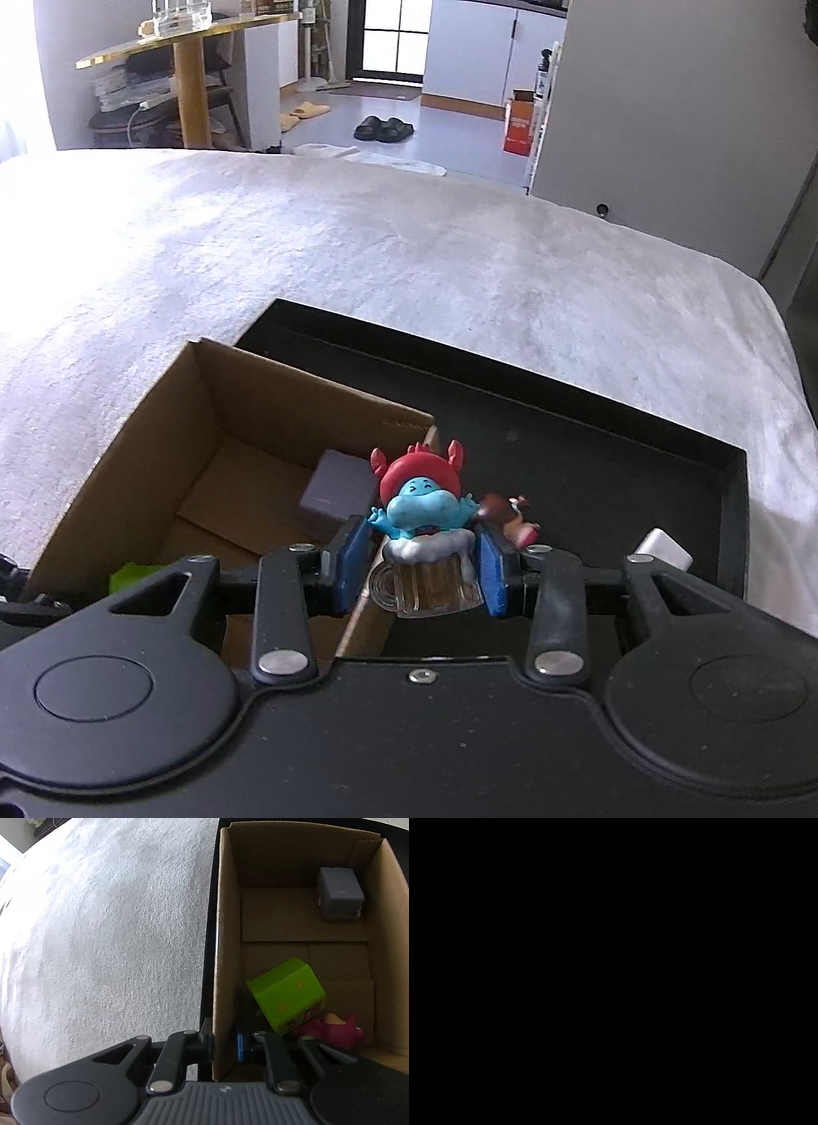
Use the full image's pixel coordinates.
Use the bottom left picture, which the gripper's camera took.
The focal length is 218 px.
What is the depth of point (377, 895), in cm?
15.7
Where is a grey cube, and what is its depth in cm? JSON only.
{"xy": [340, 893], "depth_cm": 16.3}
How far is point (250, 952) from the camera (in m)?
0.210
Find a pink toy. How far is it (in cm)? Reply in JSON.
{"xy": [333, 1030], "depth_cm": 15.1}
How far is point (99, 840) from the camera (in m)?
0.366
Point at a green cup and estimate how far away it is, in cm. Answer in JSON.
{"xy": [286, 995], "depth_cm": 14.5}
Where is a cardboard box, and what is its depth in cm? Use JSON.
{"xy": [225, 940], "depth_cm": 13.3}
